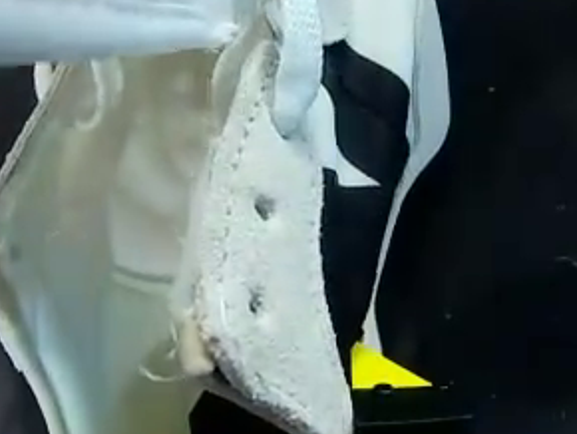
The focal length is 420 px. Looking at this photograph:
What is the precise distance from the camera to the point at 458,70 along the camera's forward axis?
14.7 centimetres

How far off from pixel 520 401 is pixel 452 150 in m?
0.108

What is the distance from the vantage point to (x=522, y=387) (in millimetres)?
142

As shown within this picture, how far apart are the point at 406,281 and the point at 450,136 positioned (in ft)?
0.191

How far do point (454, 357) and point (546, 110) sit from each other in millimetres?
105

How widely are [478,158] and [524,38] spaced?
55mm

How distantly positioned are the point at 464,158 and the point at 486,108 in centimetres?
2.2

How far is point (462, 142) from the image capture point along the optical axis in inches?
5.80

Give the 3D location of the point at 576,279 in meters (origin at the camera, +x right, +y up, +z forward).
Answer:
(0.112, -0.027, 0.136)

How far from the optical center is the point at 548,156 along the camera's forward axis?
5.43 inches

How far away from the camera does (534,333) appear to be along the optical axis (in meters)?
0.141

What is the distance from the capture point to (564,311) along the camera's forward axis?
0.137m

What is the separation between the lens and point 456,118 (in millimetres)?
148

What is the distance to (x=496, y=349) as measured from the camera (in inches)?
5.72

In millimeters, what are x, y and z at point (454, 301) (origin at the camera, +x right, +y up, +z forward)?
(63, -33, 150)

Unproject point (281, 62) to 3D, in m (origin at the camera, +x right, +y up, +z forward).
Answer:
(-0.002, 0.030, 0.078)

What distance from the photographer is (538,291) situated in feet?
0.461

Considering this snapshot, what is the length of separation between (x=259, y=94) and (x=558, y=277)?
0.442 feet
